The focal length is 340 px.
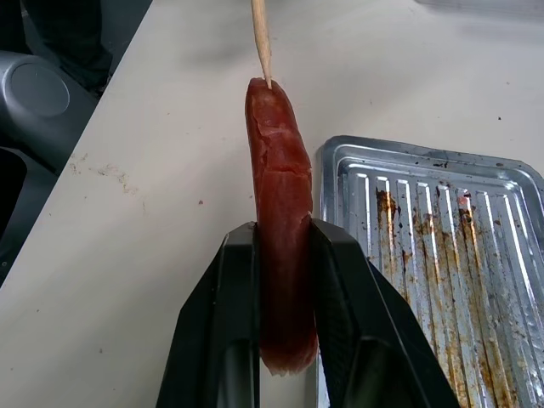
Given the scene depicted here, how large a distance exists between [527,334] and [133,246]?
206 mm

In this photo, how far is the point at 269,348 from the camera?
0.081 metres

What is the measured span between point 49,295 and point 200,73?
0.519 feet

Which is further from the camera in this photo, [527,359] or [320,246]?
[527,359]

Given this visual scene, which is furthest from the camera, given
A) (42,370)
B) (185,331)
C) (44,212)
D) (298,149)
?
(44,212)

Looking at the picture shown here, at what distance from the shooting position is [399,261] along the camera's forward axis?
0.597ft

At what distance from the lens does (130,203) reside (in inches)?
6.95

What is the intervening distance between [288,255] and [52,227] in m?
0.139

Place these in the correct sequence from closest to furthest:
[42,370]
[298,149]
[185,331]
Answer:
[185,331] → [298,149] → [42,370]

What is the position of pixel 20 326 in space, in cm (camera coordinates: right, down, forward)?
(-10.5, 5.3, 14.1)

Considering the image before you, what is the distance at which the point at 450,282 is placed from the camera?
18.0cm

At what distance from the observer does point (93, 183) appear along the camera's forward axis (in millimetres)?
179

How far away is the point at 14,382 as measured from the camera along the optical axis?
13.3 centimetres

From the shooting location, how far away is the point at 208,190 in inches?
7.30

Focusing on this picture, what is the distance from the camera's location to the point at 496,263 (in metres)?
0.186

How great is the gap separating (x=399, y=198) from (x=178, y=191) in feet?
0.421

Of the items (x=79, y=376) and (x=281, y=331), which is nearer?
(x=281, y=331)

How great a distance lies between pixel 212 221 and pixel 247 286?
0.114m

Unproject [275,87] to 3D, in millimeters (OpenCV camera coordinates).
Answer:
(3, -37, 107)

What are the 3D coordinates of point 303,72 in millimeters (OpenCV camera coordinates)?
(26, -92, 236)

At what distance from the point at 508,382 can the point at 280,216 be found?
15.9 centimetres

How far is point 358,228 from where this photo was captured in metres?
0.185

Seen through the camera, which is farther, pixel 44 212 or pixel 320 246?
pixel 44 212
